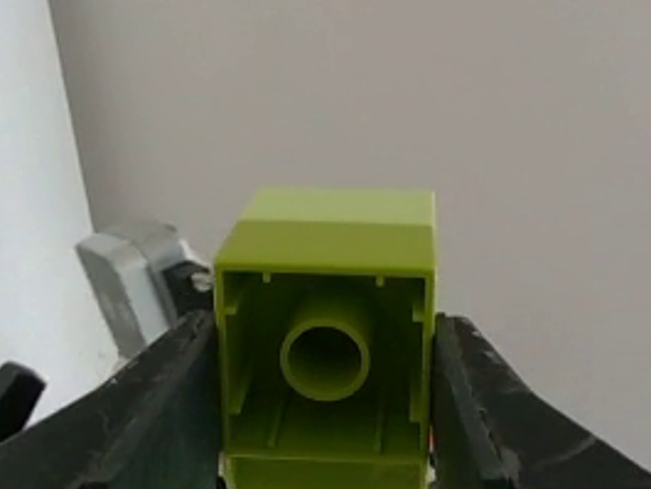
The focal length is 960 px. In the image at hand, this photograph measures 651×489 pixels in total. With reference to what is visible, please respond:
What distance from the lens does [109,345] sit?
734 mm

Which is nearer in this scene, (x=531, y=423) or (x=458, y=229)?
(x=531, y=423)

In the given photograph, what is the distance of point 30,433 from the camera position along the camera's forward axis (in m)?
0.10

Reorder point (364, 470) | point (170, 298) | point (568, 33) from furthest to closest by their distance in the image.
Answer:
point (568, 33), point (170, 298), point (364, 470)

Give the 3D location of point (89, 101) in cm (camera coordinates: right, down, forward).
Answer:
(-18.7, -11.4, 77.5)

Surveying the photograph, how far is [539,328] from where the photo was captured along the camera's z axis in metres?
0.79

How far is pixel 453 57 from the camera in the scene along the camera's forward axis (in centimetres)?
76.8

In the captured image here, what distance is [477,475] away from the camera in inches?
3.58

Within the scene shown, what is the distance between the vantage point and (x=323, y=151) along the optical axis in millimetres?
779

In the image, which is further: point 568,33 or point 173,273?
point 568,33

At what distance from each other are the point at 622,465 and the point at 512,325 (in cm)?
71.6

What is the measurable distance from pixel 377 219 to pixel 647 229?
2.227 ft

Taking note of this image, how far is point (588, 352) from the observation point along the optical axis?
789mm

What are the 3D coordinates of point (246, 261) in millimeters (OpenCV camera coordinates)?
(-11, 2, 135)

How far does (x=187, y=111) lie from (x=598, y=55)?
335mm

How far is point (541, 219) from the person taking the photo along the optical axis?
0.78 m

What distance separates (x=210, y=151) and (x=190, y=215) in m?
0.05

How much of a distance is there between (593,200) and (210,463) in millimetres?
692

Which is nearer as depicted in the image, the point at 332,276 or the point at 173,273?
the point at 332,276

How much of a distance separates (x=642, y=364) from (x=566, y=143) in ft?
0.64

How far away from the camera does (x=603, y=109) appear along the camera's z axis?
30.29 inches

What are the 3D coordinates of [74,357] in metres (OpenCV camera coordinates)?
(-0.168, 0.076, 0.657)

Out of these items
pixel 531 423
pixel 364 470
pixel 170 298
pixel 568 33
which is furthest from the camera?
pixel 568 33
